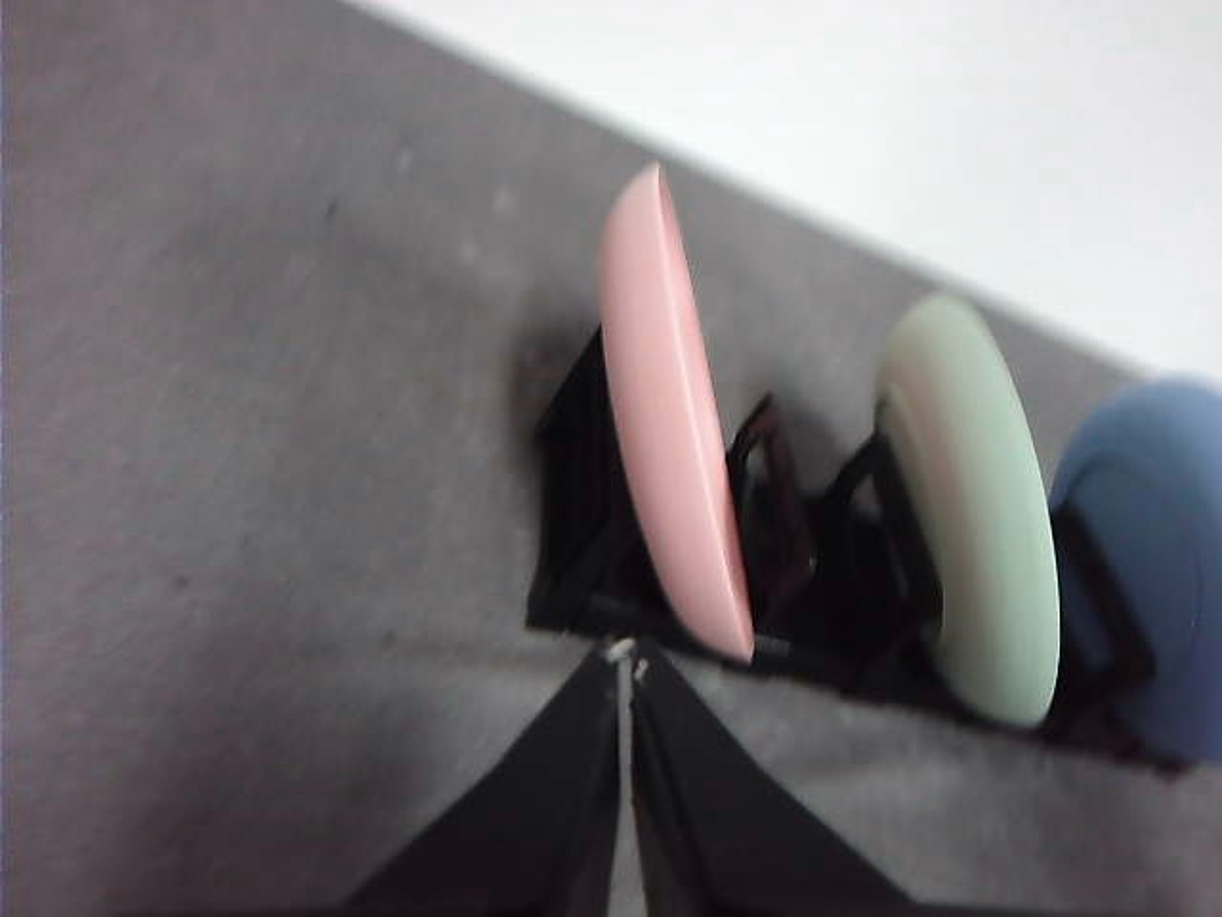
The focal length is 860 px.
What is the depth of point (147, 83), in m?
0.465
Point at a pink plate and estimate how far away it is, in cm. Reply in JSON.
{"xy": [663, 405], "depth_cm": 26.2}
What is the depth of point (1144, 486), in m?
0.421
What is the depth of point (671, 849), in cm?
8.4
